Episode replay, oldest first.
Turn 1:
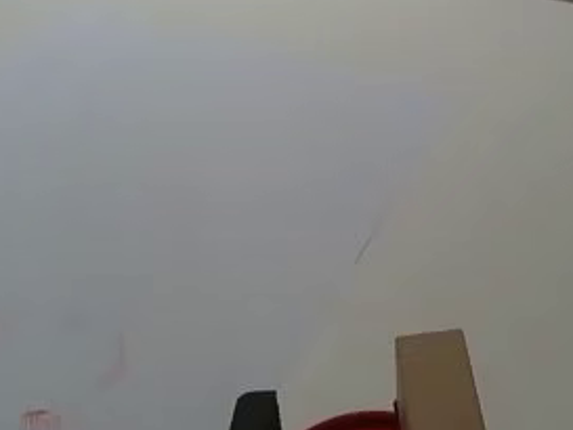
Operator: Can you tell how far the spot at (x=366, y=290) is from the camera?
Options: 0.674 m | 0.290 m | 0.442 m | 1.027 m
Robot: 0.290 m
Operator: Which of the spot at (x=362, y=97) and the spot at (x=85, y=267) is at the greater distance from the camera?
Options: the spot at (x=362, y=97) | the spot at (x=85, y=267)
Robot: the spot at (x=362, y=97)
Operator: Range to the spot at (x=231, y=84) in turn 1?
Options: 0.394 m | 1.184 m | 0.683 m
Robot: 0.394 m
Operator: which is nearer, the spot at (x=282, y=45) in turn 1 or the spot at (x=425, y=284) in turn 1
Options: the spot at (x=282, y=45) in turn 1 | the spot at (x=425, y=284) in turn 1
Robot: the spot at (x=425, y=284) in turn 1
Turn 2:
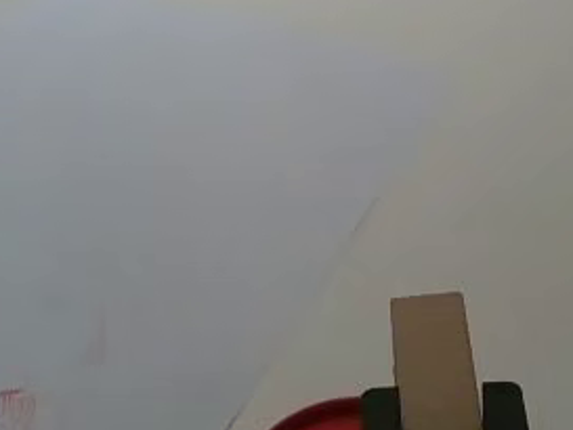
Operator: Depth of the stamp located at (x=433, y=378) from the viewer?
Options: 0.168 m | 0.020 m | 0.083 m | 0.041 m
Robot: 0.168 m
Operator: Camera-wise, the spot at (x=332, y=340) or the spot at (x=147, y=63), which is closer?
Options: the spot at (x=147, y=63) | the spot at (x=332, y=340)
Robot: the spot at (x=332, y=340)
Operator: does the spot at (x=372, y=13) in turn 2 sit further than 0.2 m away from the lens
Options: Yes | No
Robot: Yes
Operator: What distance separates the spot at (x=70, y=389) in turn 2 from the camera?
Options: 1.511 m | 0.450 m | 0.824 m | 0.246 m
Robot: 0.246 m
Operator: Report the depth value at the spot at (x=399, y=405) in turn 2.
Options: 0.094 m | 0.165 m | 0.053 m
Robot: 0.165 m
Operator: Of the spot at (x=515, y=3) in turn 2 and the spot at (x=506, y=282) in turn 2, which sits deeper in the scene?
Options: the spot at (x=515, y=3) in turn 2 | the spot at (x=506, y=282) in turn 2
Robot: the spot at (x=515, y=3) in turn 2
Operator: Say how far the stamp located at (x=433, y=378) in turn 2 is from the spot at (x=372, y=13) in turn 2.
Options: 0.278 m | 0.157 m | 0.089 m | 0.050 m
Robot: 0.278 m
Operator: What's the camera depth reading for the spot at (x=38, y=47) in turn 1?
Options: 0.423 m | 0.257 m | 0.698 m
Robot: 0.423 m
